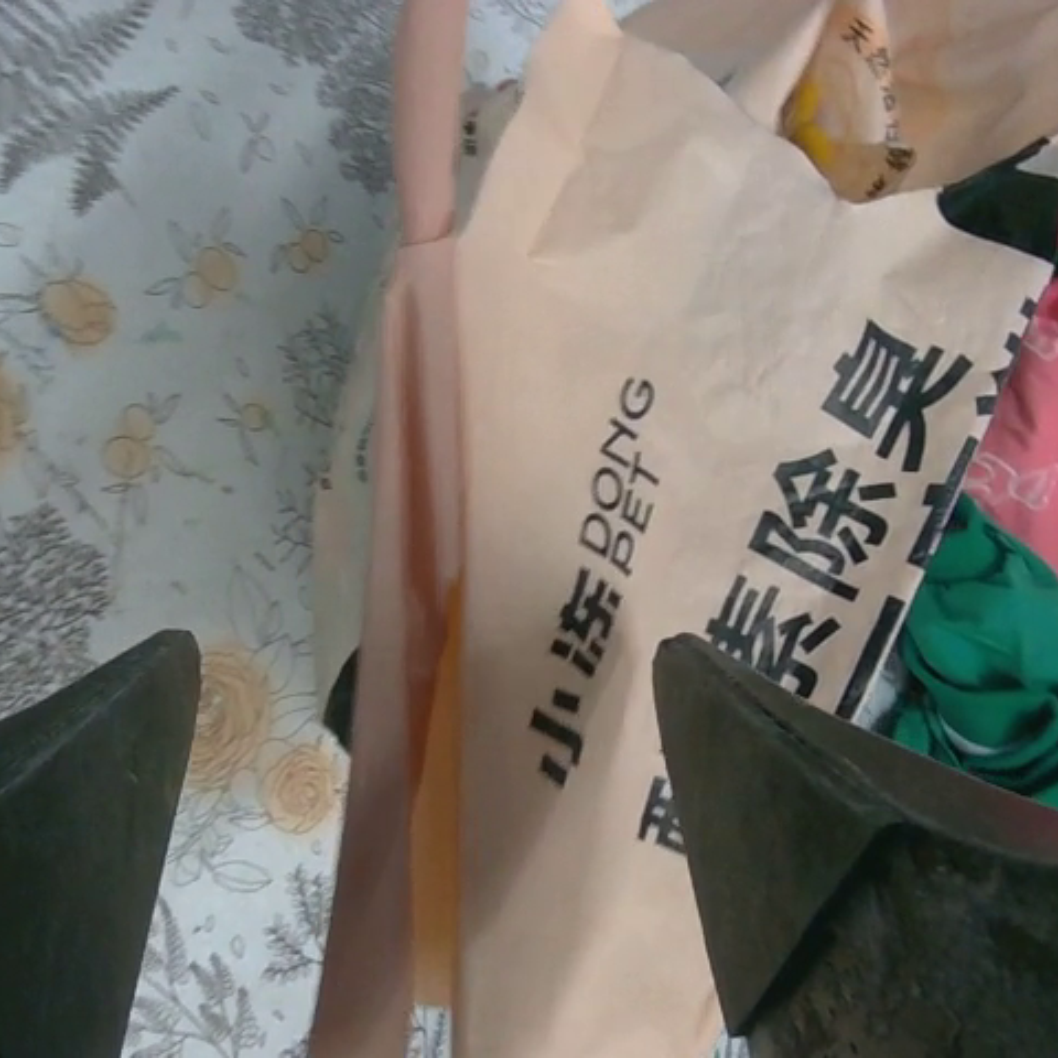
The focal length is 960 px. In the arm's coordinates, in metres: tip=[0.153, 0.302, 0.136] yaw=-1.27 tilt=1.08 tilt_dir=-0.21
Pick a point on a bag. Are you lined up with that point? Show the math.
Bag: pixel (633, 463)
Spot straight below the gripper: (424, 657)
Offset right in the image: about 0.029 m
Offset up in the image: about 0.030 m
Image right, in the arm's axes = (cos(yaw), sin(yaw)) = (cos(-1.27), sin(-1.27)) = (0.296, -0.955)
Image up, in the arm's axes = (-sin(yaw), cos(yaw)) = (0.955, 0.296)
Move = offset right * image right + offset up * image up = 0.029 * (0.296, -0.955) + 0.030 * (0.955, 0.296) = (0.037, -0.019) m
Goal = tip + move = (0.153, 0.302) + (0.037, -0.019) = (0.190, 0.283) m
Length of the move = sqrt(0.037^2 + (-0.019)^2) = 0.042 m
Lined up (within 0.02 m)? 0.042 >= 0.02, so no
